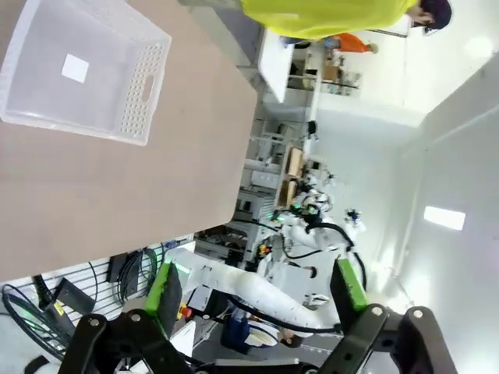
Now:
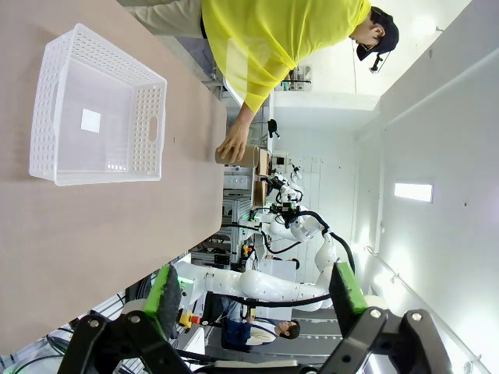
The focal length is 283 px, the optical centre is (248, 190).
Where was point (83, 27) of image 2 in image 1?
out of view
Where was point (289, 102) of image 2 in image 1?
[334, 106]
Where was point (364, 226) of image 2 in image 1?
[389, 246]
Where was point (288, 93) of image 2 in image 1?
[334, 96]
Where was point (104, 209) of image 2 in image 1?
[77, 166]
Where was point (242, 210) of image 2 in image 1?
[266, 209]
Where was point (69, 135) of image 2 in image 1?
[46, 78]
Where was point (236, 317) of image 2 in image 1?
[240, 316]
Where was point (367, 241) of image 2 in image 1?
[389, 262]
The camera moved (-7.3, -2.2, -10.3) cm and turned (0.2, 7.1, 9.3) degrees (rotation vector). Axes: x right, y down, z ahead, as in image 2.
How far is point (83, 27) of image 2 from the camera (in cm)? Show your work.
In image 1: out of view, so can't triangulate
Depth: about 28.0 cm
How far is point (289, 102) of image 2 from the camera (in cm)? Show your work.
In image 1: (334, 106)
Lens distortion: too large to triangulate
Depth: about 376.4 cm
